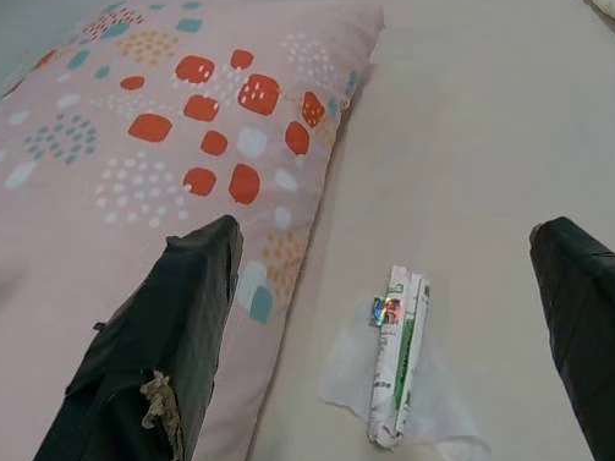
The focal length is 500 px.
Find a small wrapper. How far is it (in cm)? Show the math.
Pixel: (396, 355)
Endpoints: (375, 443), (407, 269)
Apparent size = √((407 - 375)² + (443 - 269)²) = 177 px
True size ≈ 14.4 cm
Distance = focal length × true size / apparent size = 500 × 14.4 / 177 = 40.7 cm
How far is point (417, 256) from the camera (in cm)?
45.5
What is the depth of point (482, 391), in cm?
36.2
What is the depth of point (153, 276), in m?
0.079
